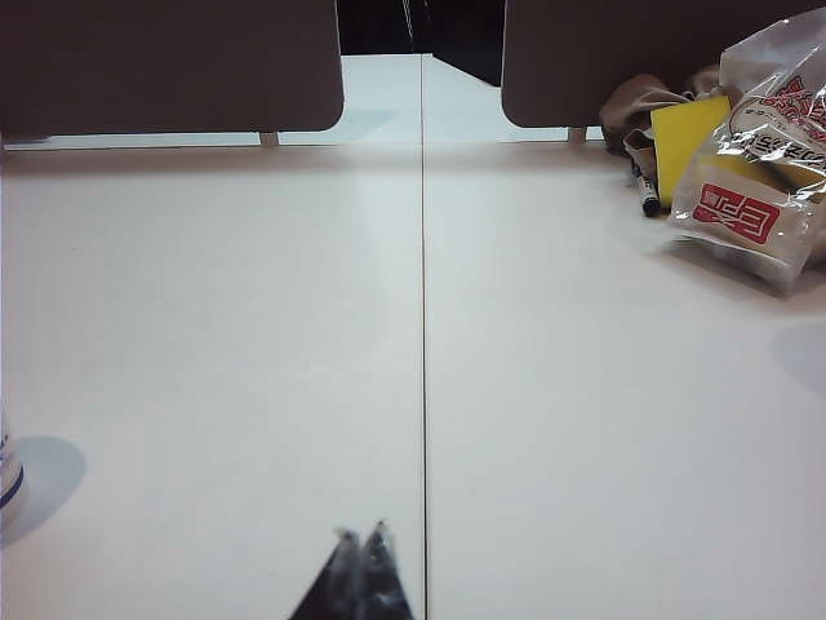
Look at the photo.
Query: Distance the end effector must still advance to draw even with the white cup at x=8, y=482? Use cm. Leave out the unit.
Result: 12.6
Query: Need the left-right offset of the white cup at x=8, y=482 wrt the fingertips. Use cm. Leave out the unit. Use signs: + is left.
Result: +18.7
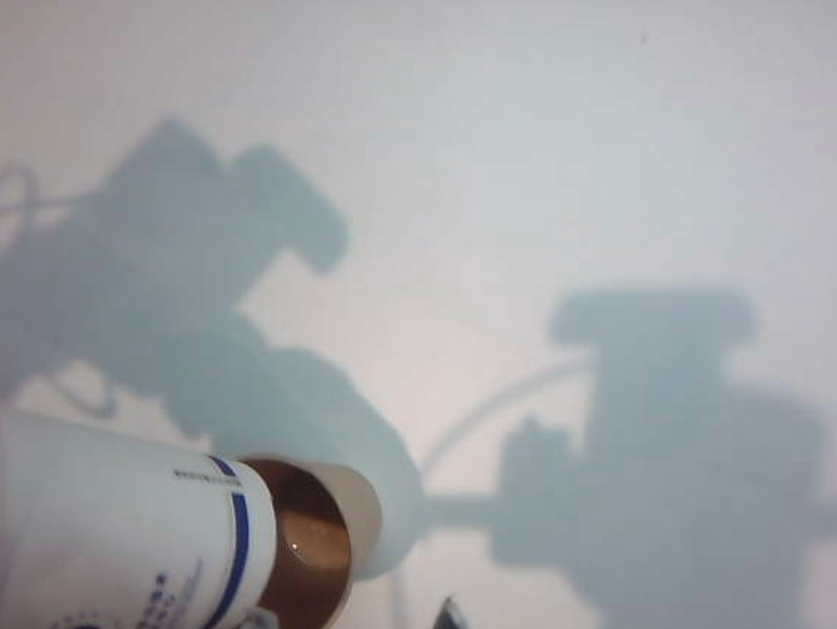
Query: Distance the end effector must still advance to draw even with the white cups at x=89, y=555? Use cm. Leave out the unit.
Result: 4.6
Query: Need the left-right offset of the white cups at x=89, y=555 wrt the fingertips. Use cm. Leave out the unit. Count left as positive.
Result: +6.9
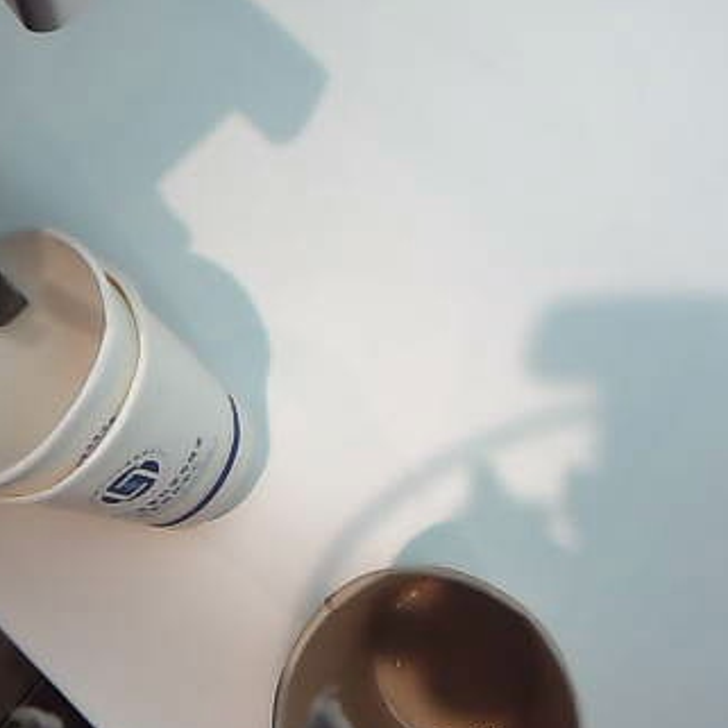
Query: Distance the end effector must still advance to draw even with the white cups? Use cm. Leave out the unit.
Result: 14.7
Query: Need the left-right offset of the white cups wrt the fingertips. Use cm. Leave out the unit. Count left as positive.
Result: +3.5
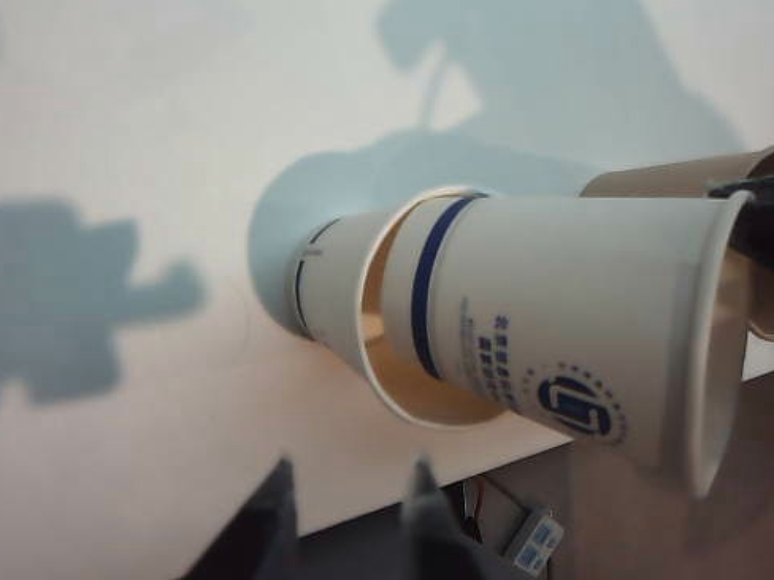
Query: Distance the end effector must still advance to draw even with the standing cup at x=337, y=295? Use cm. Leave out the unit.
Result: 11.6
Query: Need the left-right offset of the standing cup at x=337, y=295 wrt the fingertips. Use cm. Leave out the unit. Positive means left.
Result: +1.8
